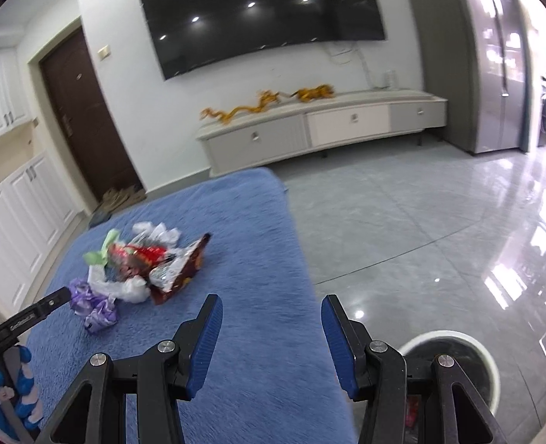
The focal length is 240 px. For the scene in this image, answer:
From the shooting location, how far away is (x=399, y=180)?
1208 millimetres

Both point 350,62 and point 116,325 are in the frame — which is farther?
point 350,62

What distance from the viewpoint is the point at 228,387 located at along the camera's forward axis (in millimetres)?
172

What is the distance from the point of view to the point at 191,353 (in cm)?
7.0

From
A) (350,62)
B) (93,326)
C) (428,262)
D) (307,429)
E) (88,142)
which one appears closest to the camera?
(307,429)

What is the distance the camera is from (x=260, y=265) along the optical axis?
28.3 centimetres

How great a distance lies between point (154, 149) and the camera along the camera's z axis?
1.53 m

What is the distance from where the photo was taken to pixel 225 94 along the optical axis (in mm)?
1403

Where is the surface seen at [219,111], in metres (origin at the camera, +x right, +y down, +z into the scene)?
(-0.351, -0.747, 1.456)

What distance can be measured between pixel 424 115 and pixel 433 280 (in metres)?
1.34

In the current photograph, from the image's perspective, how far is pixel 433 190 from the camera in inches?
42.32

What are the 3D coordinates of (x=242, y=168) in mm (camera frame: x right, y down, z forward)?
(-186, -328, 1433)

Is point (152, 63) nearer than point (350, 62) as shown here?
Yes

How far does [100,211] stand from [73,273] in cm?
207.4

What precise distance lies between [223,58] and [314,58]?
0.61m

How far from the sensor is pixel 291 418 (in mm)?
140

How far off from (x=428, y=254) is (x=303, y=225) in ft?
1.82

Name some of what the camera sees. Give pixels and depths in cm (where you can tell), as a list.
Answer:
- round white bin (491,362)
- purple wrapper (95,307): 24.1 cm
